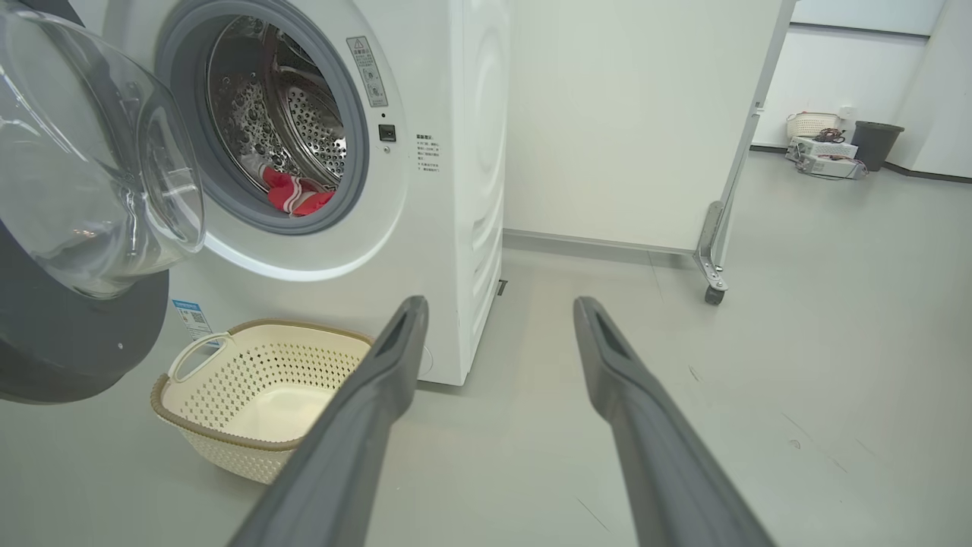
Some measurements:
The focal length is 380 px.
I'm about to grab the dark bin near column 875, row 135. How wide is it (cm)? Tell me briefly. Somewhere near 22.7 cm.
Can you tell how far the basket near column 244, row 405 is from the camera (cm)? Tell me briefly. Roughly 64.7 cm from the viewpoint.
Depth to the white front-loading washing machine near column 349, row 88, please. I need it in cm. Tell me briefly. Around 46.3 cm.
